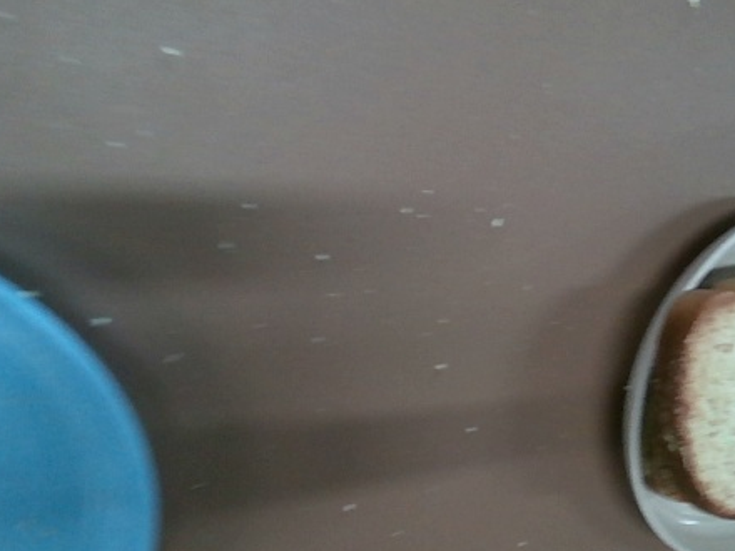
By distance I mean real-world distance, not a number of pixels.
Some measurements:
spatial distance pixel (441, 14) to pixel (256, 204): 3.8 inches
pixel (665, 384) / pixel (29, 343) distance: 9.3 inches
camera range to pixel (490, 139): 10.0 inches
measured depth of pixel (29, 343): 8.2 inches
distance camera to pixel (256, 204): 9.2 inches
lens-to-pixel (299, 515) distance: 10.4 inches
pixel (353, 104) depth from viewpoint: 9.3 inches
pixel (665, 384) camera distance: 10.2 inches
